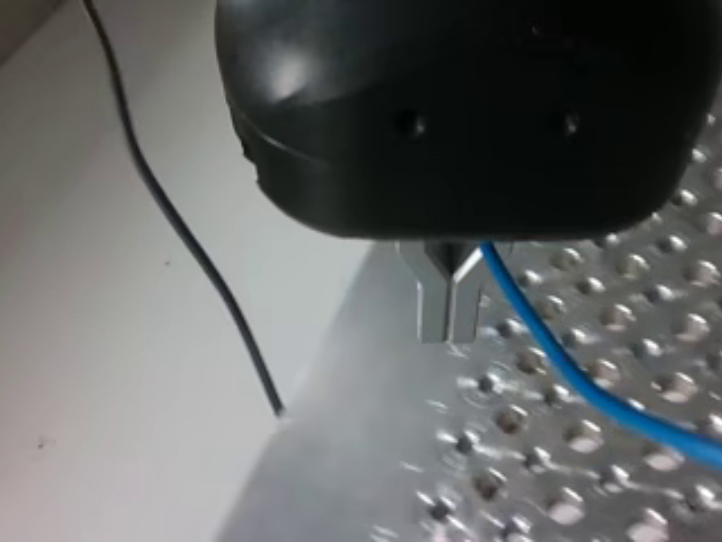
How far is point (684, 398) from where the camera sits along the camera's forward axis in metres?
0.179

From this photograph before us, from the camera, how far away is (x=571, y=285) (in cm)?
21.5

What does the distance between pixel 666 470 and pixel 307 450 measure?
101mm

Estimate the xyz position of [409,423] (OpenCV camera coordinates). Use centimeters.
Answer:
(1.4, 4.5, 20.3)

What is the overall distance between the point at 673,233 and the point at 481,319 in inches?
2.62

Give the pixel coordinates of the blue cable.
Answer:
(610, 400)

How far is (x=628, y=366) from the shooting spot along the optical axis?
0.624 feet

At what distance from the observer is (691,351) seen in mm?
187

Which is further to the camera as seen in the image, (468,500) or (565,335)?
(565,335)

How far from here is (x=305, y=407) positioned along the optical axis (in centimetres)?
21.9

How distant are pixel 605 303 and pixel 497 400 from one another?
0.046 m

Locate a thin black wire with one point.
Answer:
(183,226)

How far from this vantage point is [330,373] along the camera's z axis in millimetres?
224

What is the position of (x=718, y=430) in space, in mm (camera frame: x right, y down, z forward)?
(92, 41, 171)

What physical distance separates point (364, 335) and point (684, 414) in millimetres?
101

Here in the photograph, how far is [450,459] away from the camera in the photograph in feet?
0.626

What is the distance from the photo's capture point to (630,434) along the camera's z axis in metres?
0.178

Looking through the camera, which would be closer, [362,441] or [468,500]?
[468,500]
